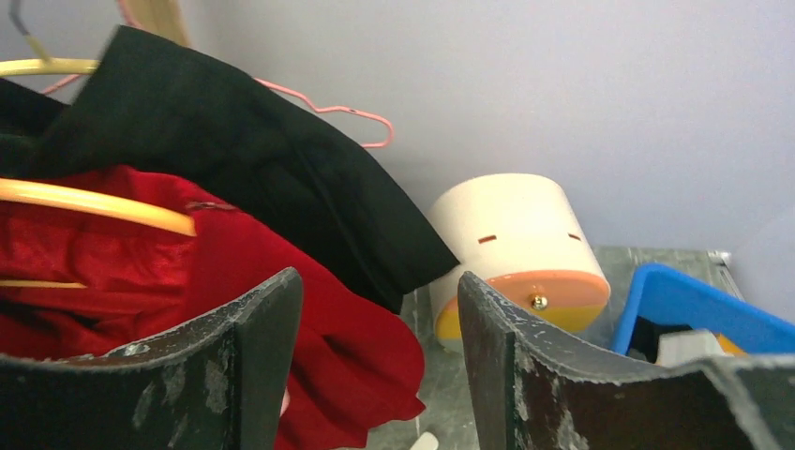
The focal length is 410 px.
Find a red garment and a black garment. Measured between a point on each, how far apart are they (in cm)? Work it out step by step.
Red garment: at (158, 276), depth ≈ 26.1 cm
Black garment: at (172, 114), depth ≈ 26.6 cm
Gap in the image plane ≈ 10.6 cm
Depth gap = 26.6 - 26.1 = 0.5 cm
Straight-line distance = √(gap in the image plane² + depth gap²) = √(10.6² + 0.5²) = 10.6 cm
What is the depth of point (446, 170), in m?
0.681
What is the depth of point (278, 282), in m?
0.123
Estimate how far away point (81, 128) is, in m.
0.225
